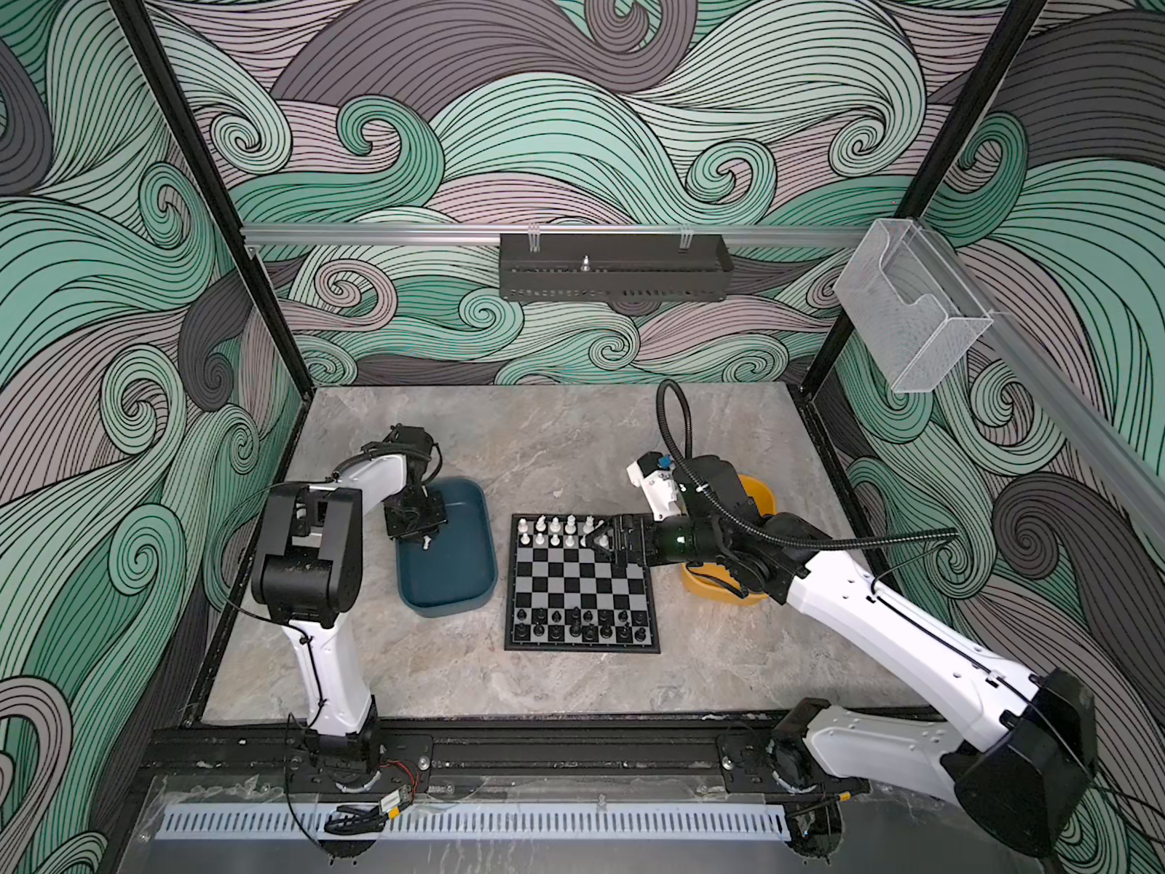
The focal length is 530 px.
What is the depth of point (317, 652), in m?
0.56
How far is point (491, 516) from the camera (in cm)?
102.5
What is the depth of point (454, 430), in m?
1.17
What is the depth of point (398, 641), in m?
0.87
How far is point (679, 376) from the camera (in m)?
1.27
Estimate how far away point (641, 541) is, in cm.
65.8
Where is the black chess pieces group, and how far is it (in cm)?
(583, 624), 86.1 cm
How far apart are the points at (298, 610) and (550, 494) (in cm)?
58.0
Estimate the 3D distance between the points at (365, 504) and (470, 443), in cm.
58.4
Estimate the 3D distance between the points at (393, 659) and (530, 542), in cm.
29.5
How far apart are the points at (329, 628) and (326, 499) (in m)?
0.13
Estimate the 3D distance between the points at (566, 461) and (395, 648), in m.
0.48
